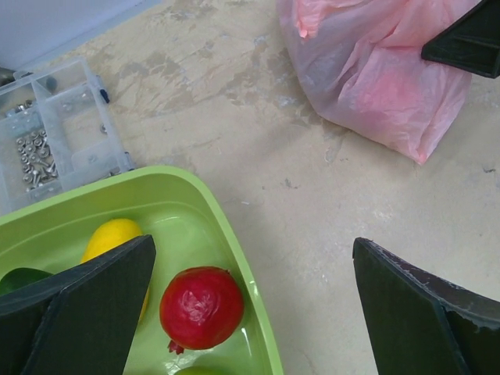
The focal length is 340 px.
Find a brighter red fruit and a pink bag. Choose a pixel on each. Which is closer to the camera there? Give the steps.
Brighter red fruit: at (201, 308), depth ~ 28.0 cm
Pink bag: at (387, 94), depth ~ 32.9 cm
Comparison: 28.0 < 32.9
Closer to the camera: brighter red fruit
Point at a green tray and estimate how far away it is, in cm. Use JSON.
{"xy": [37, 237], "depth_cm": 34.1}
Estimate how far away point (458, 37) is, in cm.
28.6
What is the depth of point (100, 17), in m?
0.476
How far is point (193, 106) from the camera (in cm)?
42.2
